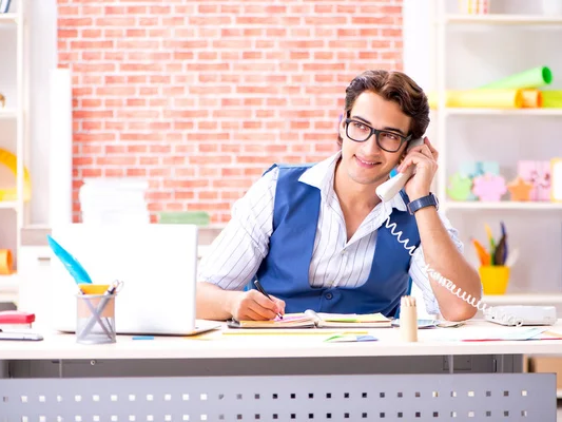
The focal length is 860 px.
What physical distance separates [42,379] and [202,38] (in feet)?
10.3

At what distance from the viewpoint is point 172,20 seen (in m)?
4.60

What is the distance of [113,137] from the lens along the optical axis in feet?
15.1

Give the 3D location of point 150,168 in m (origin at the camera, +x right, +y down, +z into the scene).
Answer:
(-0.70, -0.23, 4.61)

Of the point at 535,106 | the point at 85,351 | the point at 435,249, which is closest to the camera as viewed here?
the point at 85,351

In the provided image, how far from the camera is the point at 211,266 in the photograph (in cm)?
249

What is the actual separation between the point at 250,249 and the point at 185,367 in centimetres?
65

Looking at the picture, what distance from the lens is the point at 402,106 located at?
7.74 feet

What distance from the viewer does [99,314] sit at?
1749 millimetres

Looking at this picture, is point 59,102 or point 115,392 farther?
point 59,102

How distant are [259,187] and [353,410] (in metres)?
0.96

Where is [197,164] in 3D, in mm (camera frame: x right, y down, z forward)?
(-446, -251, 4616)

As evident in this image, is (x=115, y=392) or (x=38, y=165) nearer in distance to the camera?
(x=115, y=392)

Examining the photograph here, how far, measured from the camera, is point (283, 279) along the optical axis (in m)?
2.50

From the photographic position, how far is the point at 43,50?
4.51 m

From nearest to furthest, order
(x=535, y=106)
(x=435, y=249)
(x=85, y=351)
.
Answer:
(x=85, y=351) → (x=435, y=249) → (x=535, y=106)

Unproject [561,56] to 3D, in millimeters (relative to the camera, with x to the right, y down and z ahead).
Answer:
(1472, -811, 4499)

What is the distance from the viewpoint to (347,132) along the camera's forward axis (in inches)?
95.3

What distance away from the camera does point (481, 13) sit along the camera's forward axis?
167 inches

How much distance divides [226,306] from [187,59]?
265 centimetres

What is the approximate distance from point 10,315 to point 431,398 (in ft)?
3.09

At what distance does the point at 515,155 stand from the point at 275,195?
2.34 m

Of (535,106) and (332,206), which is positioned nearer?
(332,206)
